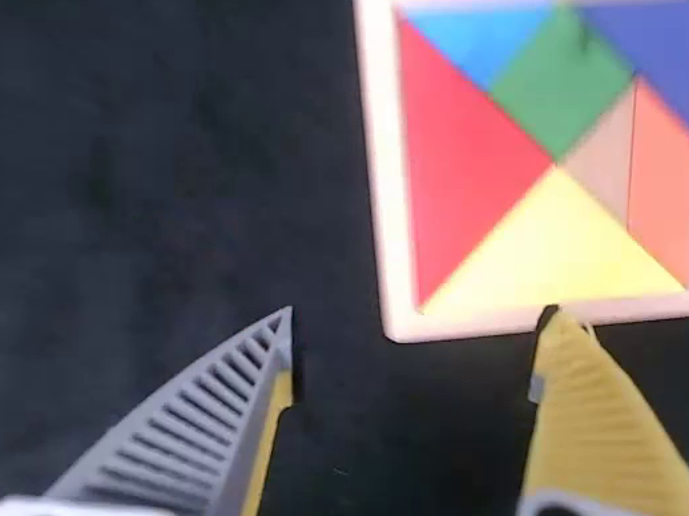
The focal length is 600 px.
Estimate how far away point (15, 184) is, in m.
0.208
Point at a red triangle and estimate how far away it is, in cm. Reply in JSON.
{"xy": [472, 161], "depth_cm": 20.7}
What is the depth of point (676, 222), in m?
0.217
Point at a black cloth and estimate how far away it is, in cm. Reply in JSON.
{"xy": [145, 177], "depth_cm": 20.9}
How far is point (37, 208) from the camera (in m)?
0.211
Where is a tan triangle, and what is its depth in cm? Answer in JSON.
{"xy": [597, 161], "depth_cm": 20.9}
